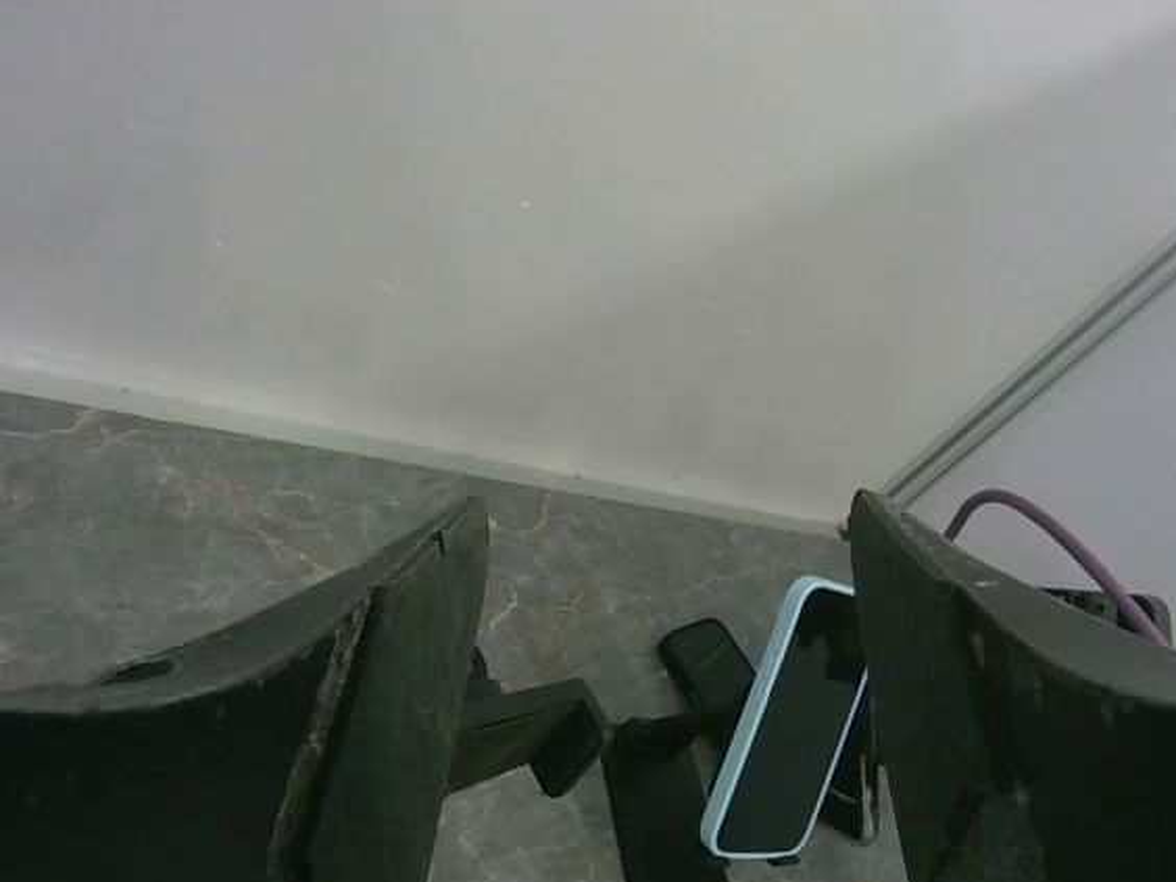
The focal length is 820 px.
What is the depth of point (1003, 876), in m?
0.082
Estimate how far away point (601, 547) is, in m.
0.636
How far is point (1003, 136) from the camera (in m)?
0.601
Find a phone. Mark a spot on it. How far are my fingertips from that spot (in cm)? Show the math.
Where the fingertips would meet: pixel (670, 517), depth ~ 14.9 cm
Phone: pixel (803, 699), depth ~ 42.8 cm
Forward = object depth - fingertip depth = 42.8 - 14.9 = 27.9 cm
Right of the fingertips ~ 6.7 cm
Down from the fingertips ~ 13.1 cm
Total distance = sqrt(forward**2 + right**2 + down**2) = sqrt(27.9**2 + 6.7**2 + 13.1**2) = 31.5 cm
